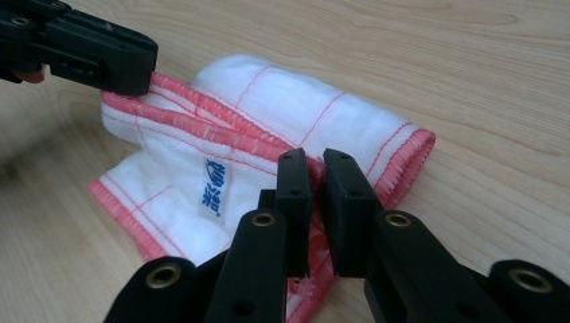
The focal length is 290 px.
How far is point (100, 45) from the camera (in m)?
0.124
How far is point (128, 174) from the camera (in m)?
0.154
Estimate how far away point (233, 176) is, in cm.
11.4
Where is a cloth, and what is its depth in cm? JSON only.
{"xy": [214, 127], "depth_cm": 11.8}
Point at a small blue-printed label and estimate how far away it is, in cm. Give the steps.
Position in the image: (214, 167)
Opposite edges: (212, 210), (216, 161)
Span in the image = sqrt((216 - 212)^2 + (210 - 161)^2) = 49 px
True span ≈ 1.9 cm
Distance = focal length * true span / span in the image = 290 * 1.9 / 49 = 11.2 cm
